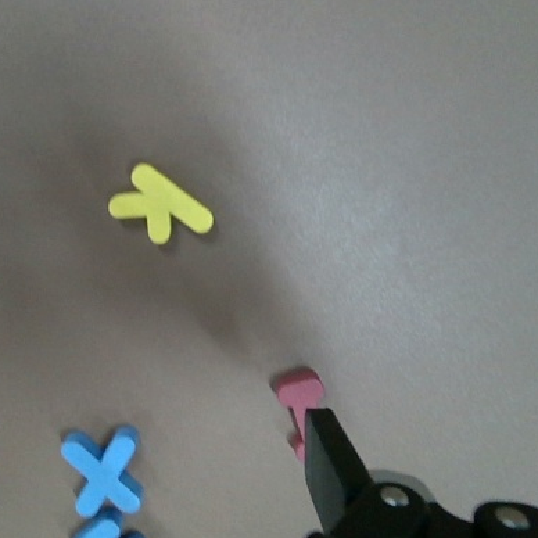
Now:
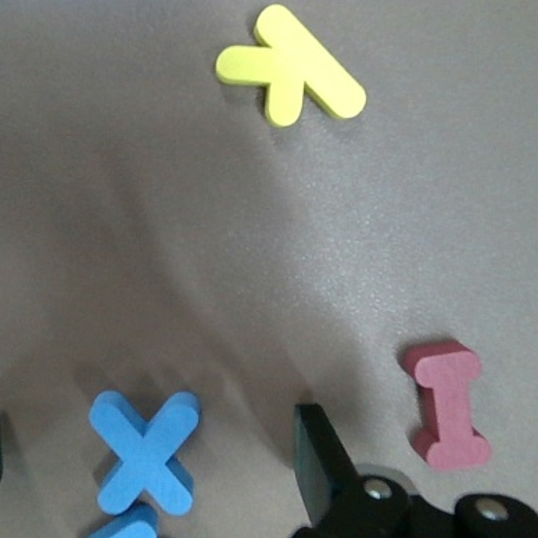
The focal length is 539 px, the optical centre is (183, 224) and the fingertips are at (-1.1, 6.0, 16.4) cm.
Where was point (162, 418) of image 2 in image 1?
[112, 446]
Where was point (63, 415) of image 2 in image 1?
[41, 452]
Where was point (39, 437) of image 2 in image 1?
[28, 469]
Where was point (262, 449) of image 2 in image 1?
[188, 461]
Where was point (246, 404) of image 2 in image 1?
[171, 429]
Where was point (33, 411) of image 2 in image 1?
[18, 451]
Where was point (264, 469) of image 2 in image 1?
[192, 474]
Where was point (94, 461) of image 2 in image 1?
[72, 482]
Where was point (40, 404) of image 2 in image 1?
[27, 446]
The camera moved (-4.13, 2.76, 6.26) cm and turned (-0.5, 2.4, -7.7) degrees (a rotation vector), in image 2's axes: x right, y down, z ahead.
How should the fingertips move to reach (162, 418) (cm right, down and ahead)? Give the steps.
In image 1: (112, 446)
Lens distortion: small
Without the rotation = (112, 446) rotated by (0.5, -2.4, 7.7) degrees = (60, 429)
Disparity in x = 60 - 162 = -102 px
Pixels from centre = 60 - 183 = -123 px
Depth = (focal length * move right - pixels from centre * move ahead) / disparity = (539 * (-4.13) - (-123) * 6.26) / (-102) = (-2226.07 - (-769.98)) / (-102) = -1456.09 / (-102) = 14.3 cm
Right of the camera = (x - centre x) * depth / focal length = (162 - 183) * 14.3 / 539 = -0.6 cm
Down from the camera = (y - centre y) * depth / focal length = (418 - 224) * 14.3 / 539 = 5.1 cm
From the fingertips = (right, down, depth) - fingertips = (-0.6, 5.1, 14.3) - (-1.1, 6.0, 16.4) = (0.5, -0.9, -2.1) cm
Between the fingers? maybe
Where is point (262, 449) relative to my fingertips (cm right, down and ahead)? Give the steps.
In image 1: (188, 461)
Lens distortion: small
Without the rotation = (188, 461) rotated by (0.5, -2.4, 7.7) degrees = (134, 453)
Disparity in x = 134 - 262 = -128 px
Pixels from centre = 134 - 183 = -49 px
Depth = (focal length * move right - pixels from centre * move ahead) / disparity = (539 * (-4.13) - (-49) * 6.26) / (-128) = (-2226.07 - (-306.74)) / (-128) = -1919.33 / (-128) = 15.0 cm
Right of the camera = (x - centre x) * depth / focal length = (262 - 183) * 15.0 / 539 = 2.2 cm
Down from the camera = (y - centre y) * depth / focal length = (449 - 224) * 15.0 / 539 = 6.3 cm
From the fingertips = (right, down, depth) - fingertips = (2.2, 6.3, 15.0) - (-1.1, 6.0, 16.4) = (3.3, 0.3, -1.4) cm
Between the fingers? maybe
